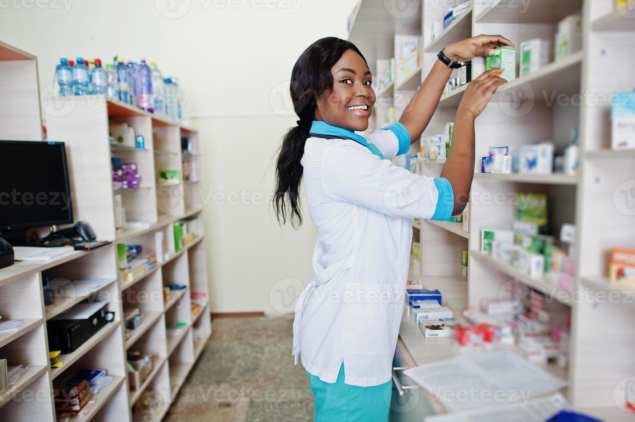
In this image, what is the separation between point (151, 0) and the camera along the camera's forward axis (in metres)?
3.76

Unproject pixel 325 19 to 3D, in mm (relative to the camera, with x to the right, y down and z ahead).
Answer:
(73, -1813, 3760)

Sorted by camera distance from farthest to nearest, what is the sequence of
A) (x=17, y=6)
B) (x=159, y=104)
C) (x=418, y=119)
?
(x=17, y=6), (x=159, y=104), (x=418, y=119)

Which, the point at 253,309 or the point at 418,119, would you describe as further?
the point at 253,309

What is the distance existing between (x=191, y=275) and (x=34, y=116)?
6.90ft

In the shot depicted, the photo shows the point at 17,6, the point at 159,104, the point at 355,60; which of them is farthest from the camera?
the point at 17,6

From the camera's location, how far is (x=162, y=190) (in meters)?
3.12

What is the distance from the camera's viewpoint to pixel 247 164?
398cm

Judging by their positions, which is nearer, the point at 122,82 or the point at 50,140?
the point at 50,140

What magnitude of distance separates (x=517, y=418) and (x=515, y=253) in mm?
285

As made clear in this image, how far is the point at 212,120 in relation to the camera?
3.93 metres

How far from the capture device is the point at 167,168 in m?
3.20

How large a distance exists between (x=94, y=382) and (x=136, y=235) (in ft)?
2.69

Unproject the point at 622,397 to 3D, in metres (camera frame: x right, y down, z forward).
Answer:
(0.53, 0.32, 0.69)

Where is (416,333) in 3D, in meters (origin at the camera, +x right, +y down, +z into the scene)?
(0.33, 0.41, 1.32)

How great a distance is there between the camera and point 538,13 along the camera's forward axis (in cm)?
72

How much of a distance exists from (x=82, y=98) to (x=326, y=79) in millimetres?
1510

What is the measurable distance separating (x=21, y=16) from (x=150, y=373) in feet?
12.1

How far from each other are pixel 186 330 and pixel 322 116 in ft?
8.35

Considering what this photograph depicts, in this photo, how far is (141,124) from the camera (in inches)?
102

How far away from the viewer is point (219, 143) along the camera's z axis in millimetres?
3965

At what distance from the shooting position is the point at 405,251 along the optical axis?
1194 millimetres
